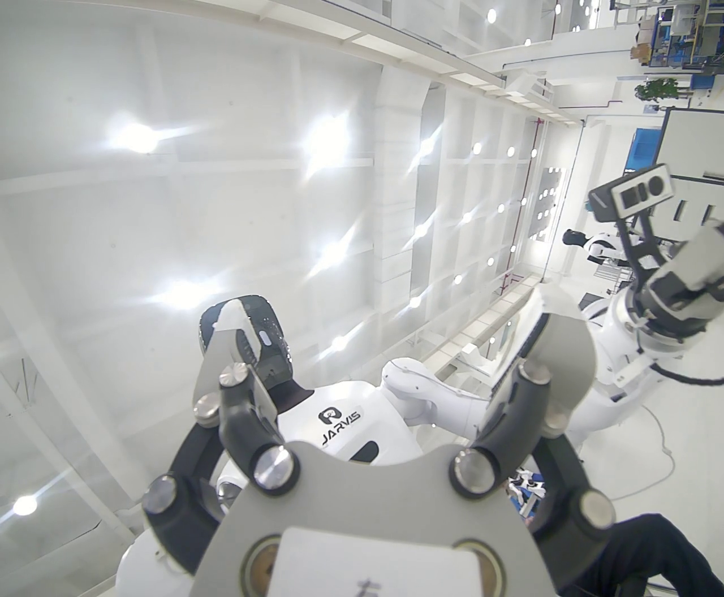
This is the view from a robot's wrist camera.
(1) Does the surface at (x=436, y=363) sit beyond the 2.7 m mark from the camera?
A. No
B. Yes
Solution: B
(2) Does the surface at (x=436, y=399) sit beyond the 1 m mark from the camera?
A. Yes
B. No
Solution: B
